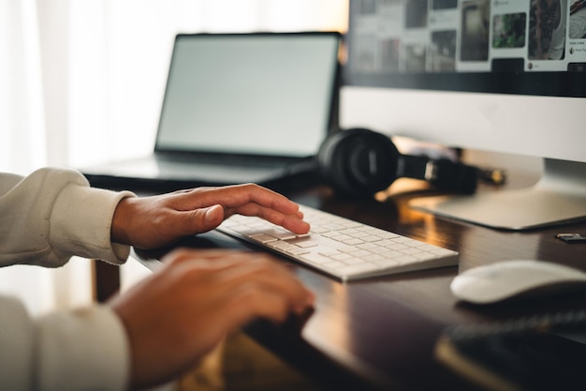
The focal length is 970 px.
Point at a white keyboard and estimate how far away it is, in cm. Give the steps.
Location: (342, 246)
Endpoints: (218, 227), (456, 263)
Span in the image = sqrt((456 - 218)^2 + (263 - 227)^2) = 241 px
True span ≈ 22.0 cm
Distance from the camera = focal length * true span / span in the image = 970 * 22.0 / 241 = 88.5 cm
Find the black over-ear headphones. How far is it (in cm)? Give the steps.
Location: (384, 165)
Endpoints: (318, 156), (477, 178)
Span in the image = sqrt((477 - 318)^2 + (178 - 156)^2) = 161 px
True span ≈ 19.6 cm
Distance from the camera = focal length * true span / span in the image = 970 * 19.6 / 161 = 118.1 cm
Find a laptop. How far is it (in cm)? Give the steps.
Location: (238, 112)
Endpoints: (95, 186), (337, 60)
Span in the image = sqrt((337 - 95)^2 + (186 - 60)^2) = 273 px
True span ≈ 38.2 cm
Distance from the camera = focal length * true span / span in the image = 970 * 38.2 / 273 = 135.7 cm
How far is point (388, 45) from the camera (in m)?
1.247
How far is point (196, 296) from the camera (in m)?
0.730
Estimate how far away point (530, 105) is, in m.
1.034
